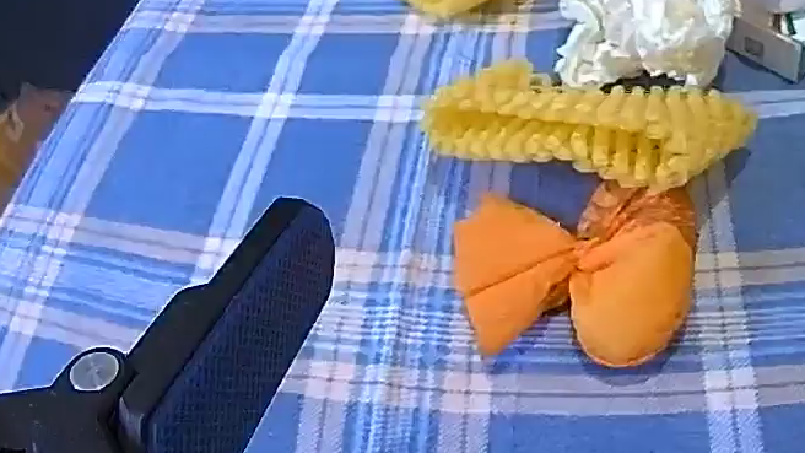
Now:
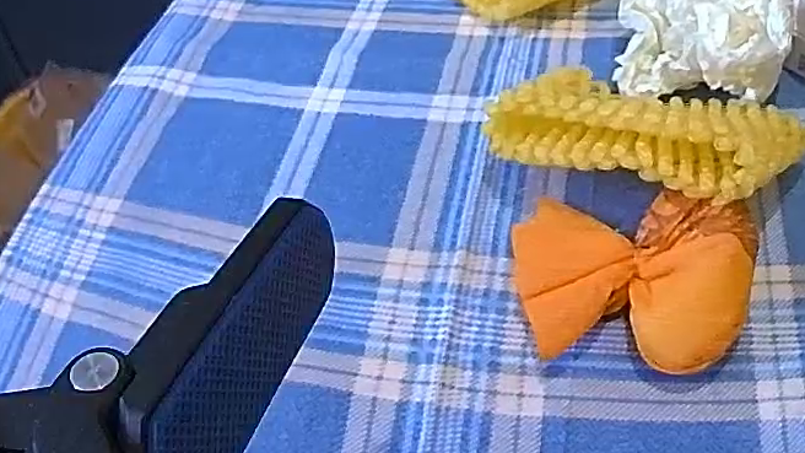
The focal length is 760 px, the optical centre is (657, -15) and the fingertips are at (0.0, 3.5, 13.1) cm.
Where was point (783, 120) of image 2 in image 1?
[725, 105]
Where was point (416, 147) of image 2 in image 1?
[363, 149]
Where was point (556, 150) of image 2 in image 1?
[492, 144]
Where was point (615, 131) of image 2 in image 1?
[550, 123]
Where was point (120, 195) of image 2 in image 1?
[80, 211]
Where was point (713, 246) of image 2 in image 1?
[652, 235]
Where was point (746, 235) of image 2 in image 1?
[685, 222]
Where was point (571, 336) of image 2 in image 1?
[512, 332]
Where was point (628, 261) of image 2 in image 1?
[569, 253]
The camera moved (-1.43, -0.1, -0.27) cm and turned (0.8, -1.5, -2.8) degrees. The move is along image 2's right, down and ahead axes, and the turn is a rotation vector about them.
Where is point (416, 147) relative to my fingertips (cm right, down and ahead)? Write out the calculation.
Same point in image 1: (363, 149)
Lens distortion: too large to triangulate
Depth ≈ 24.3 cm
Right of the camera ≈ -8.1 cm
Down from the camera ≈ 5.5 cm
Offset = (right, down, depth) − fingertips = (-8.1, 5.5, 24.3) − (0.0, 3.5, 13.1) = (-8.1, 2.0, 11.2) cm
Between the fingers? no
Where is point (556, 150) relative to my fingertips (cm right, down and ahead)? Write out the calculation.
Same point in image 1: (492, 144)
Lens distortion: small
Corrected for the turn = (492, 144) rotated by (-0.8, 1.5, 2.8) degrees = (504, 146)
Parallax in x = 504 − 556 = -52 px
Pixels from centre = 504 − 657 = -153 px
Depth = (focal length × move right − pixels from centre × move ahead) / parallax = (760 × (-1.43) − (-153) × (-0.27)) / (-52) = (-1086.8 − 41.31) / (-52) = -1128.11 / (-52) = 21.7 cm
Right of the camera = (x − centre x) × depth / focal length = (556 − 657) × 21.7 / 760 = -2.9 cm
Down from the camera = (y − centre y) × depth / focal length = (150 − (-15)) × 21.7 / 760 = 4.7 cm
Offset = (right, down, depth) − fingertips = (-2.9, 4.7, 21.7) − (0.0, 3.5, 13.1) = (-2.9, 1.2, 8.6) cm
Between the fingers? no
